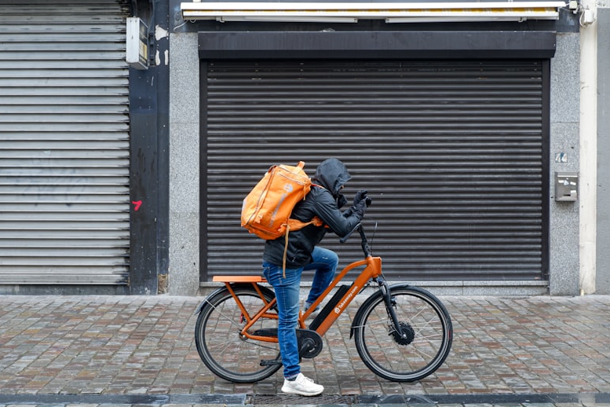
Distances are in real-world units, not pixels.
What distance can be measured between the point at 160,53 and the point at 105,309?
10.8 feet

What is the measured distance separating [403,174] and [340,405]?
17.7ft

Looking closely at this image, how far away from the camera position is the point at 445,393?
6.05m

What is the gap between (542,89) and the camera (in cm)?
1072

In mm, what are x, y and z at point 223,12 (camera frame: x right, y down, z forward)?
(-1004, -2339, 10264)

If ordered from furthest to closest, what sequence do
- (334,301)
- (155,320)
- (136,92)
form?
(136,92) → (155,320) → (334,301)

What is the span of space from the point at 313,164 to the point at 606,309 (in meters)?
3.89

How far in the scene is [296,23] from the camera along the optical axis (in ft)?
34.5

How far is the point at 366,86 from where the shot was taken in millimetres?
10705

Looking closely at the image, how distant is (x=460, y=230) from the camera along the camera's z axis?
10770 mm

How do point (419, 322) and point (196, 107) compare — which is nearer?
point (419, 322)

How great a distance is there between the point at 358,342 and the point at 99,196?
5.37m

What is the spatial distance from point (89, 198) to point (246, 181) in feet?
6.60

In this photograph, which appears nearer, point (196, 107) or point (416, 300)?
point (416, 300)

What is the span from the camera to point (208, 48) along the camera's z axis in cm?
1034

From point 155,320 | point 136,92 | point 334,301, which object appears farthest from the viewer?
point 136,92

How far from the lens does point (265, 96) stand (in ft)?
35.0

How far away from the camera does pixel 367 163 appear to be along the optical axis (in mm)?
10745

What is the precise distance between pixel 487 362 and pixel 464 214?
3.98 meters

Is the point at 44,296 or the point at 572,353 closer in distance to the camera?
the point at 572,353

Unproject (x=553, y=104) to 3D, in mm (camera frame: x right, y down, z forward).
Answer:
(3144, -1256, 10677)

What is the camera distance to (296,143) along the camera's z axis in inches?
421

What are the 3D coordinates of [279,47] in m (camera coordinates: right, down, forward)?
(-0.31, -1.93, 10.39)
